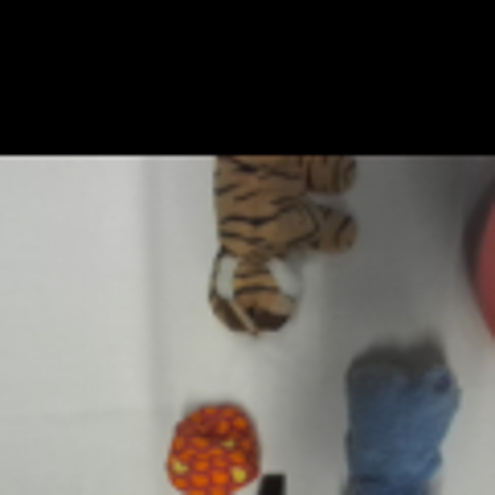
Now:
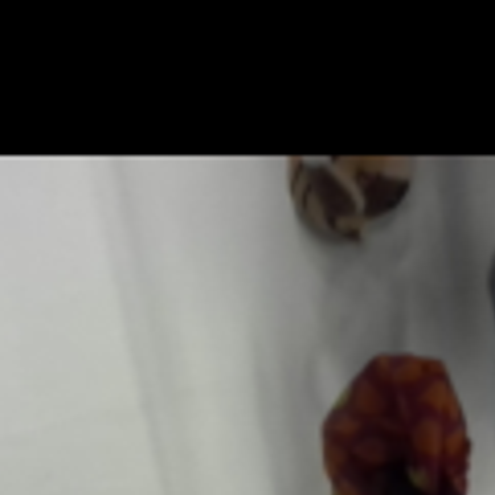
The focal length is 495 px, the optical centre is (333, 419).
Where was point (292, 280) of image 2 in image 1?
[205, 350]
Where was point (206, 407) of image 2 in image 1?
[126, 427]
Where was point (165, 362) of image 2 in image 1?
[99, 389]
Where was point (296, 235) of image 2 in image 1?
[213, 319]
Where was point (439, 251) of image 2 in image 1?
[315, 352]
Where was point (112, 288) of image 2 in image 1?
[65, 328]
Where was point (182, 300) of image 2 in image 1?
[119, 347]
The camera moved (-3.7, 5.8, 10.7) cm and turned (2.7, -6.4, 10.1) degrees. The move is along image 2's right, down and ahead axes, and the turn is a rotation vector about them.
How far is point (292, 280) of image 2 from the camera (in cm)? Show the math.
Same point in image 1: (205, 350)
Lens distortion: small
Corrected for the turn = (205, 350) rotated by (-2.7, 6.4, -10.1) degrees = (255, 393)
Shift in y = 393 - 280 = 113 px
Pixels from centre = 393 - 419 = -26 px
Depth = (focal length × move down - pixels from centre × move ahead) / shift = (495 × 5.8 - (-26) × 10.7) / 113 = (2871 - (-278.2)) / 113 = 3149.2 / 113 = 27.9 cm
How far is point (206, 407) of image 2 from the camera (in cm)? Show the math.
Same point in image 1: (126, 427)
Lens distortion: small
Corrected for the turn = (126, 427) rotated by (-2.7, 6.4, -10.1) degrees = (194, 480)
Shift in y = 480 - 407 = 73 px
Pixels from centre = 480 - 419 = 61 px
Depth = (focal length × move down - pixels from centre × move ahead) / shift = (495 × 5.8 - 61 × 10.7) / 73 = (2871 - 652.7) / 73 = 2218.3 / 73 = 30.4 cm
